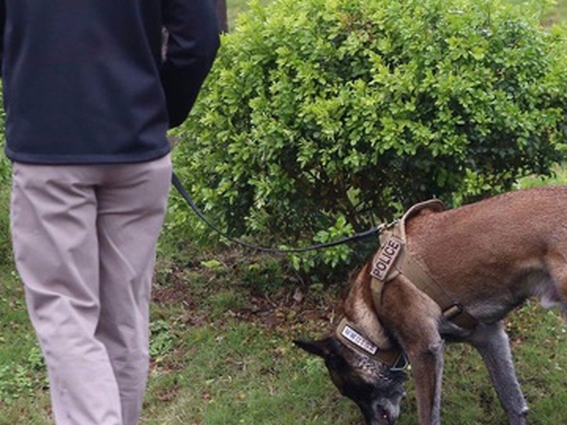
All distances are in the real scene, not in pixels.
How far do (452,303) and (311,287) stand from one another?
10.0ft

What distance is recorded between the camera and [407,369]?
1306cm

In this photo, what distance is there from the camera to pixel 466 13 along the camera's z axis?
14182 millimetres

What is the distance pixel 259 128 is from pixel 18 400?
71.6 inches

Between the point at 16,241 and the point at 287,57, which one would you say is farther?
the point at 287,57

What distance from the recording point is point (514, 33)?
1430 centimetres

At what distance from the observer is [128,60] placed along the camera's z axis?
915 cm

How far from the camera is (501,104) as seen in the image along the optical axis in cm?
1370

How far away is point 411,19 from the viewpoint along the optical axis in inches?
553

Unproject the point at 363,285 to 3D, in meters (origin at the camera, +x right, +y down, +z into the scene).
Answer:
(0.37, 0.34, 13.01)

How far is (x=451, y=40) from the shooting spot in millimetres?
13835

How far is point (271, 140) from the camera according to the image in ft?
45.8

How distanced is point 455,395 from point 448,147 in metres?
1.28

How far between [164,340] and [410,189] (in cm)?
163

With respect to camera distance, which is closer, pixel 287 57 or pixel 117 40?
pixel 117 40

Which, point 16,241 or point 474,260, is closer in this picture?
point 16,241

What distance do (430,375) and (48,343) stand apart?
3.82 m

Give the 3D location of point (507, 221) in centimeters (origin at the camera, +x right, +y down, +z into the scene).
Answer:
(99, 4, 1237)

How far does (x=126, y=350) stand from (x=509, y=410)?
376cm

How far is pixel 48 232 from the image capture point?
9.13m

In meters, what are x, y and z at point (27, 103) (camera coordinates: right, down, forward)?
(-0.84, -0.36, 9.11)
